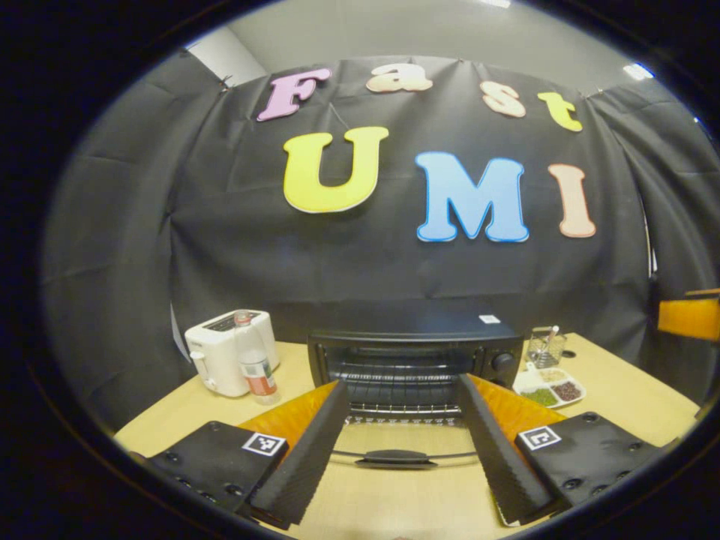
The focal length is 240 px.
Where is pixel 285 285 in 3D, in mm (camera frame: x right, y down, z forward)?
(-239, 54, 739)

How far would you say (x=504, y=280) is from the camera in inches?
24.97

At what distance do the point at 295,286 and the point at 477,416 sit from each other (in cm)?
70.1

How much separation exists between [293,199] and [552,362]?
2.959 feet

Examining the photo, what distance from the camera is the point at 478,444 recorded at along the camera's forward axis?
0.244 ft

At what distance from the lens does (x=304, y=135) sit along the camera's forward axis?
688 millimetres

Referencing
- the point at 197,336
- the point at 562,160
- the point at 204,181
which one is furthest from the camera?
the point at 204,181

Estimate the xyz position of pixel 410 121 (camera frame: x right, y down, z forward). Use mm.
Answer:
(143, -550, 630)

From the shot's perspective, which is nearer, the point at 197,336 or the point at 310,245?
the point at 197,336

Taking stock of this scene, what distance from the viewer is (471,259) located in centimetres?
64.8

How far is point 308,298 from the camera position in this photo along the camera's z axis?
74.0 centimetres

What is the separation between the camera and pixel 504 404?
8.6 centimetres

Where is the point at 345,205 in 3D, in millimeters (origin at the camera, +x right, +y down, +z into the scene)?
(-46, -210, 672)

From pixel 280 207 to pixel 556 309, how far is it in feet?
3.262

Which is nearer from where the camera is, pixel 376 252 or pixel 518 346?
pixel 518 346

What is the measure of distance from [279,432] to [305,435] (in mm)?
12

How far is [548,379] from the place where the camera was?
360mm

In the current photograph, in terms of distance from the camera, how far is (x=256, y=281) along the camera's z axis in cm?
74.7

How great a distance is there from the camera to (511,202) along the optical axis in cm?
61.1

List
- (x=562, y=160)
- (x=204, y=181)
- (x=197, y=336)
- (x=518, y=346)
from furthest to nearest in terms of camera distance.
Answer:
(x=204, y=181) → (x=562, y=160) → (x=197, y=336) → (x=518, y=346)

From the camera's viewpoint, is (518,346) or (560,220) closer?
(518,346)

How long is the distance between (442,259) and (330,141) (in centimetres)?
56.2

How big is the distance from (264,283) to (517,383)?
0.781 metres
